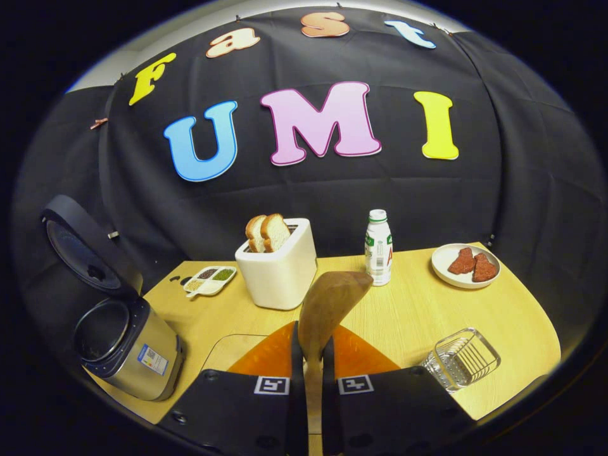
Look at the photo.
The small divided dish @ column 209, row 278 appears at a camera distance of 57.9 cm.
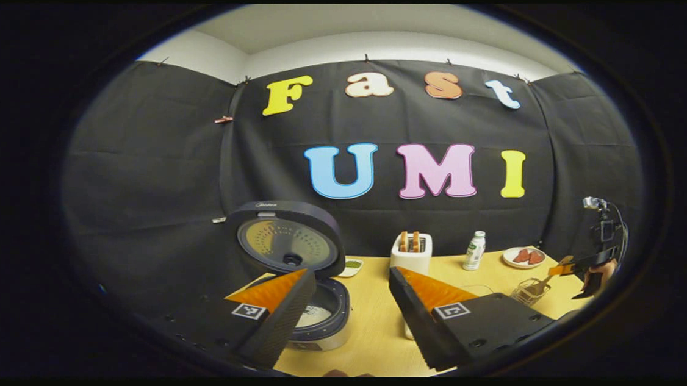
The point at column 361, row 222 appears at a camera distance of 90.6 cm.
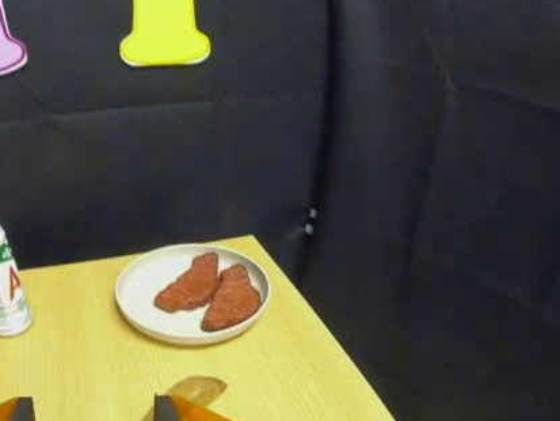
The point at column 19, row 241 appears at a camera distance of 69.4 cm.
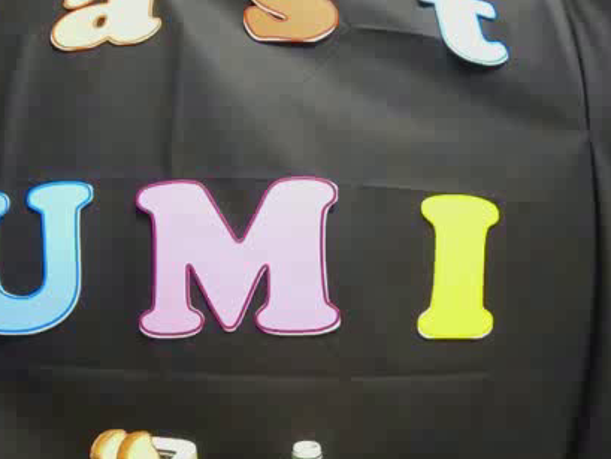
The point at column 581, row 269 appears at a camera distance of 101.2 cm.
